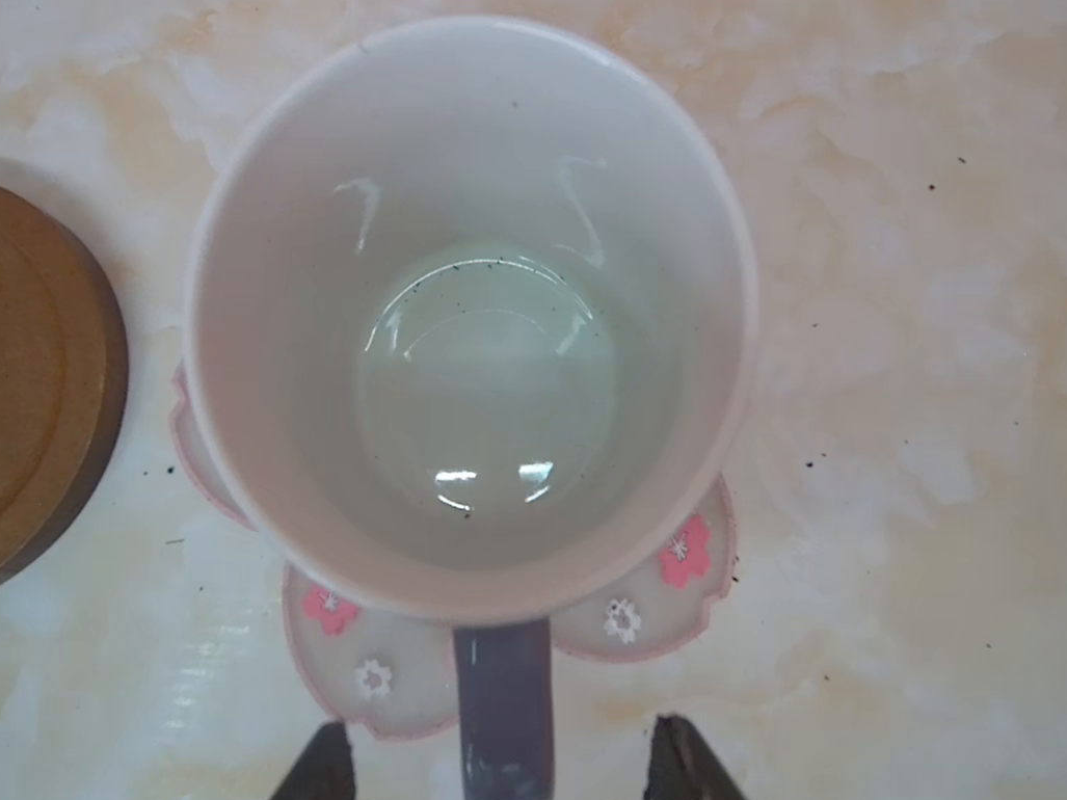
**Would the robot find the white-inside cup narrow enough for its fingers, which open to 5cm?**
no

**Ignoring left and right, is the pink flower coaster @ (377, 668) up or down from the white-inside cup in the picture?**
down

